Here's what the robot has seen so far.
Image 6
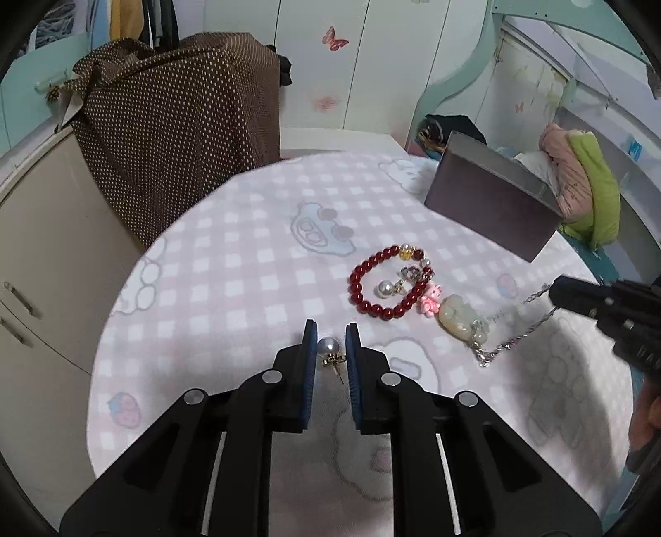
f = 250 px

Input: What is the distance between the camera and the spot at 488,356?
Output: 0.144 m, roughly.
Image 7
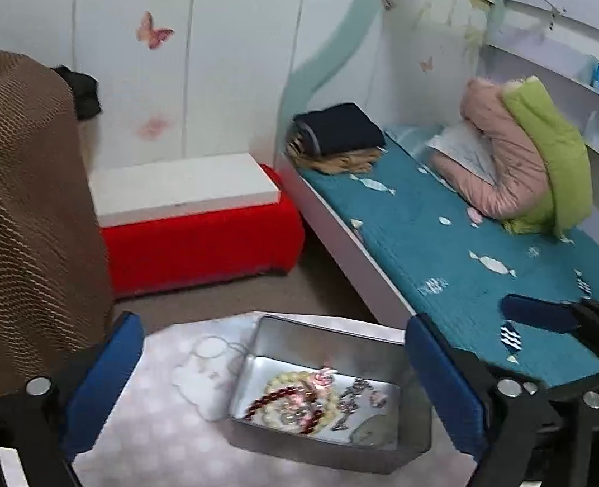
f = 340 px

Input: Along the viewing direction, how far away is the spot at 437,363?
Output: Maybe 0.093 m.
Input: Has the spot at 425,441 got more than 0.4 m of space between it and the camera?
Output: no
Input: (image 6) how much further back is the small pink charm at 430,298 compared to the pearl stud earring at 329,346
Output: 0.027 m behind.
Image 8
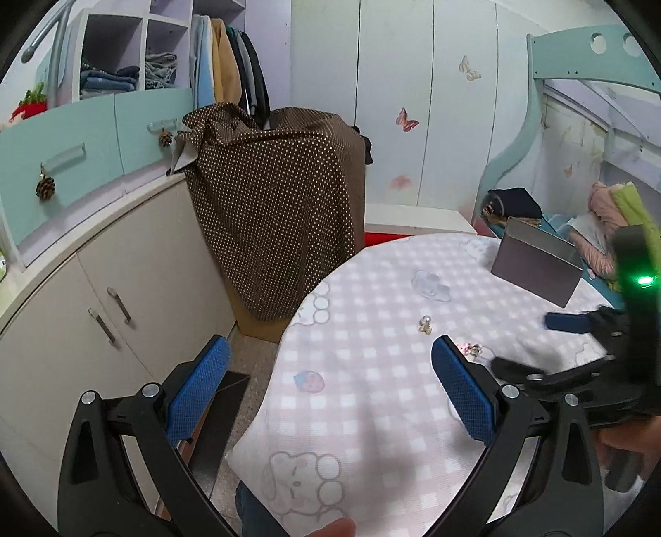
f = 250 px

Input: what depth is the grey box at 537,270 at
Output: I'd say 0.272 m.
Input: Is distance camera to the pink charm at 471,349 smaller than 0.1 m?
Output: no
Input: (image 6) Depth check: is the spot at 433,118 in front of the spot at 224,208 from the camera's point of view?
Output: no
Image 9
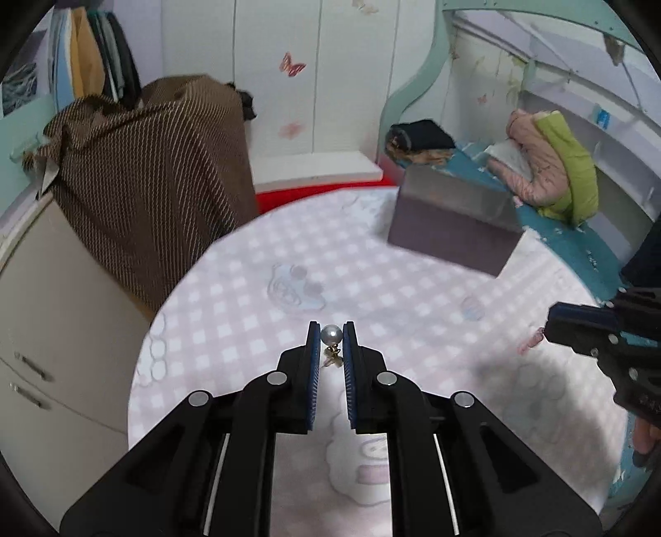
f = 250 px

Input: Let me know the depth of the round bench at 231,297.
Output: That's 0.222 m.
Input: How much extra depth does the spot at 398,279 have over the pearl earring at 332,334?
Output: 0.124 m.
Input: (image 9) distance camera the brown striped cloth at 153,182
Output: It's about 0.450 m away.
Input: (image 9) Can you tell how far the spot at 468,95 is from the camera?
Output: 1.170 m, roughly.
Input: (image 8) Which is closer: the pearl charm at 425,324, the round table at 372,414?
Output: The round table is closer.
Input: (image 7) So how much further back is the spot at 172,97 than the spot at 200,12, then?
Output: Approximately 0.157 m.
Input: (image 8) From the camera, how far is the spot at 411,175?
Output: That's 1.328 m.
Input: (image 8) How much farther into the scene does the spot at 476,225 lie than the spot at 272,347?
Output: Around 0.279 m deeper.
